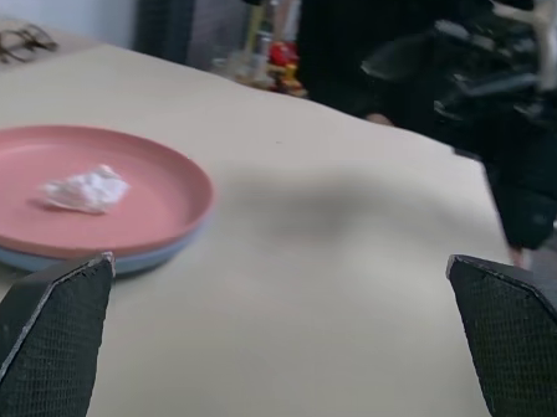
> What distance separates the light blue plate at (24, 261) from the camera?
27.3 centimeters
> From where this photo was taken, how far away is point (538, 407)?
7.5 centimeters
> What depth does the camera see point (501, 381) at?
8.5 centimeters
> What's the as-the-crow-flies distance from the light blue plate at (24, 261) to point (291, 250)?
19.3 centimeters
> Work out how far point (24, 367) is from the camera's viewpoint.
6.1 centimeters
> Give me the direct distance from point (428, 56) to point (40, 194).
30.9 centimeters
